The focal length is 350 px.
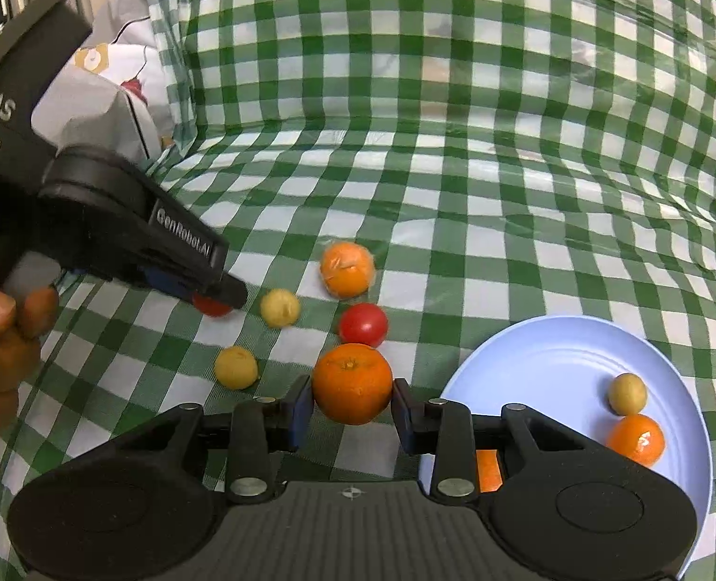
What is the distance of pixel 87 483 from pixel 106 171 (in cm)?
8.6

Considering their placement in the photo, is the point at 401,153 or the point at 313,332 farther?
the point at 401,153

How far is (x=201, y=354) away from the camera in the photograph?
22.3 cm

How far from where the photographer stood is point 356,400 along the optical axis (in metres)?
0.125

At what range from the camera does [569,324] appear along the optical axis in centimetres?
19.5

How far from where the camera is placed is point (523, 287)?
0.242m

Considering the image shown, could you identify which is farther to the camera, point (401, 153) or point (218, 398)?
point (401, 153)

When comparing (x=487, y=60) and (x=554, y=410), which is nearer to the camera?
(x=554, y=410)

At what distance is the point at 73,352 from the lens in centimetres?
21.7

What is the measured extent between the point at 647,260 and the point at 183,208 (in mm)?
370

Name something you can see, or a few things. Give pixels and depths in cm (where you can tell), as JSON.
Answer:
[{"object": "light blue plate", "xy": [544, 363], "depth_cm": 19.6}, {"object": "small yellowish fruit", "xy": [626, 393], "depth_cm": 16.0}, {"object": "plastic-wrapped orange", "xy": [348, 269], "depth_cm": 23.3}, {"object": "small orange", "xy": [636, 438], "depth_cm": 13.3}, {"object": "tomato", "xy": [210, 308]}]

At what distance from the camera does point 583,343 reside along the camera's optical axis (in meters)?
0.195

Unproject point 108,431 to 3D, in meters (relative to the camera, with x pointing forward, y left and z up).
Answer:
(0.181, 0.171, -0.095)

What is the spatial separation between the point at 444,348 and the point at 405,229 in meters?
0.112

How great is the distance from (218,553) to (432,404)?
0.074 meters

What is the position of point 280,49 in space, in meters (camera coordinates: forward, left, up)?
(0.367, 0.098, 0.313)

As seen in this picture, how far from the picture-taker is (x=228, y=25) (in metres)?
0.346

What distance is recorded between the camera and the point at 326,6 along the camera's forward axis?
1.051ft
